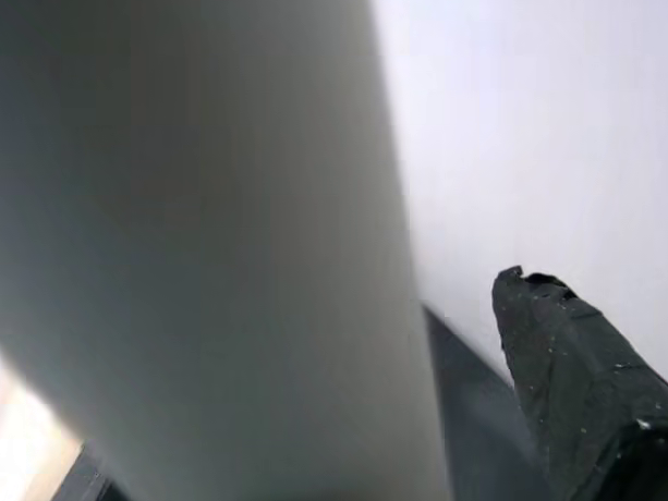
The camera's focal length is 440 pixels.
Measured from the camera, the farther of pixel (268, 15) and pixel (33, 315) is pixel (268, 15).
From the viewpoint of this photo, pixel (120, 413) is 8 cm away.
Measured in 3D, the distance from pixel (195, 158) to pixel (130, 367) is 3 cm.
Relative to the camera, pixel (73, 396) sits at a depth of 8 cm.
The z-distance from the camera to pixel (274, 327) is 7 cm.
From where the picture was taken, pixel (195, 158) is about 6 cm away.
